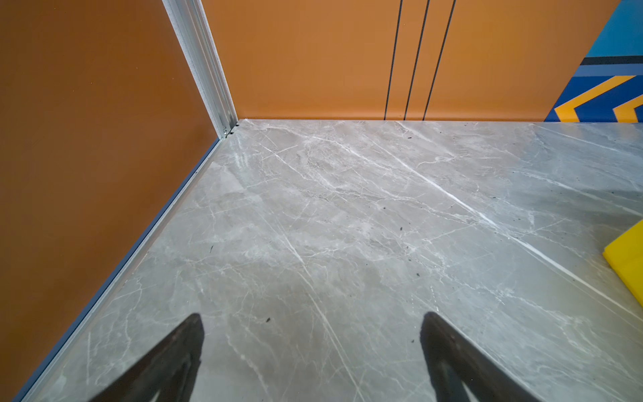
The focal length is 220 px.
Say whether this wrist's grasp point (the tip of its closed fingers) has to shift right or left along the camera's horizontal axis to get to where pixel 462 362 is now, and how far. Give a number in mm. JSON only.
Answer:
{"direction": "right", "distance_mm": 47}

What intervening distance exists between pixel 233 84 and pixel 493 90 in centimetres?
48.6

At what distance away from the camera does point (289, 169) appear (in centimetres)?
34.8

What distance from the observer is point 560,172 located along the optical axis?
29.7cm

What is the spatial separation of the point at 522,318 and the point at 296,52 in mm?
452

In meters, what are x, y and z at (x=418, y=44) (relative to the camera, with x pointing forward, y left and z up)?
(0.365, -0.167, 0.233)

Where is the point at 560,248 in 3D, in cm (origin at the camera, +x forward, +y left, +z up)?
(22.7, -24.8, -4.8)

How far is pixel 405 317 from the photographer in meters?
0.198

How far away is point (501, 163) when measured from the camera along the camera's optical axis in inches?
12.51

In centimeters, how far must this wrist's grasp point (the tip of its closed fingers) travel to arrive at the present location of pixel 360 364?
11.7

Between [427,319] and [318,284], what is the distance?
0.470ft

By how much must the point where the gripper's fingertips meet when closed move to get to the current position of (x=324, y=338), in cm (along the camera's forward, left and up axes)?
(9.8, -0.8, -6.2)

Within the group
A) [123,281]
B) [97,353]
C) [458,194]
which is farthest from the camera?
[458,194]

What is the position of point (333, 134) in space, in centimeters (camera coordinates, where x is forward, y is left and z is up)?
(40.3, -3.2, 10.6)

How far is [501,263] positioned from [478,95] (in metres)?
0.311

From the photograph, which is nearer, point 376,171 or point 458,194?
point 458,194

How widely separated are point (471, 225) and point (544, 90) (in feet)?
1.028

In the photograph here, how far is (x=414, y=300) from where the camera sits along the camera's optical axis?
0.206 m

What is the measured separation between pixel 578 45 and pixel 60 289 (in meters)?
0.736

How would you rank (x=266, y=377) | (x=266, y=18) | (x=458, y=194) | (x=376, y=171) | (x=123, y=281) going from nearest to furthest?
(x=266, y=377) → (x=123, y=281) → (x=458, y=194) → (x=376, y=171) → (x=266, y=18)

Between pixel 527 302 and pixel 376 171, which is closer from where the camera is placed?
pixel 527 302

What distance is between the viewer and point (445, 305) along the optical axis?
0.201m

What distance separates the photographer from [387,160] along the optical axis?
1.121 ft

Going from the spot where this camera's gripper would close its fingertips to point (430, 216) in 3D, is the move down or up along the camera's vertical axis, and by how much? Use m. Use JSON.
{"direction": "up", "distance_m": 0.030}

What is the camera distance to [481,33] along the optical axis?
34.2cm

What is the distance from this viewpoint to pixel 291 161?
362mm
